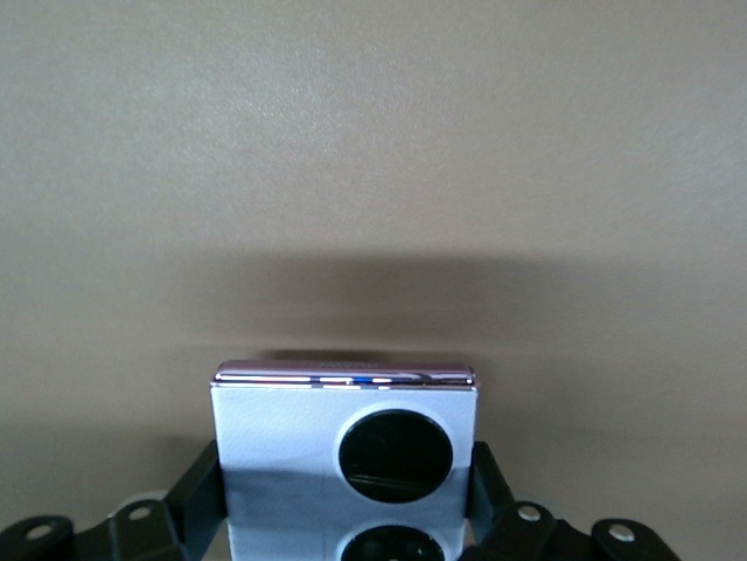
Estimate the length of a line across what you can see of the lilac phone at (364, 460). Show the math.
True span ≈ 7.2 cm
Edges: (221, 460), (469, 460)
Span in the image = 469 - 221 = 248 px
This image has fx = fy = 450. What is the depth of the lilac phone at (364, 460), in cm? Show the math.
Distance from the camera = focal length * true span / span in the image = 450 * 7.2 / 248 = 13.1 cm
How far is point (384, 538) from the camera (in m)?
0.133
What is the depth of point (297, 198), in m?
0.152
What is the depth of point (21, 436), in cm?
16.3
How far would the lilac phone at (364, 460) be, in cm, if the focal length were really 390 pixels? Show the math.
Distance from the camera = focal length * true span / span in the image = 390 * 7.2 / 248 = 11.3 cm
